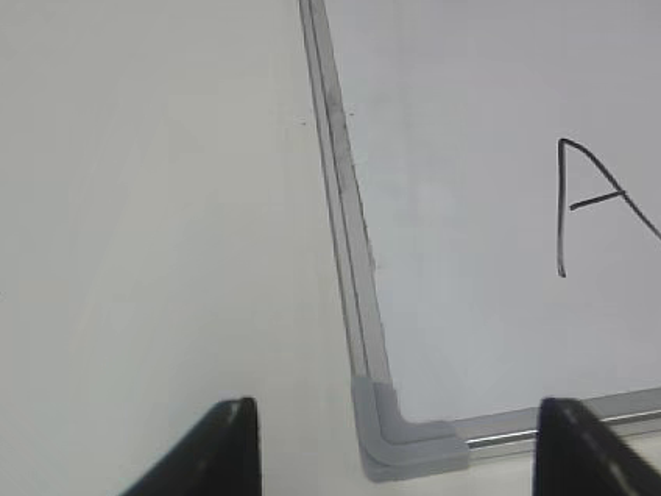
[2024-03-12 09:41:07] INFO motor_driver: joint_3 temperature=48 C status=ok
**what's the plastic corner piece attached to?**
it's on the corner of the whiteboard's frame.

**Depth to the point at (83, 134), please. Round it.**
52 centimetres.

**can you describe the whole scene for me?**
a whiteboard with a metallic frame and a grey plastic corner sits against a plain pale surface. part of a letter a is drawn on it in dark marker, on the right side of the view. two dark, blurry gripper fingers poke in from the bottom edge.

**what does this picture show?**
a close view of one corner of a framed whiteboard with a dark letter drawn on it, with the gripper's fingers at the bottom.

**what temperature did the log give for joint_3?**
the log gave 48 c for joint_3.

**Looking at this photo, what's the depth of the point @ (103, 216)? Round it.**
47 centimetres.

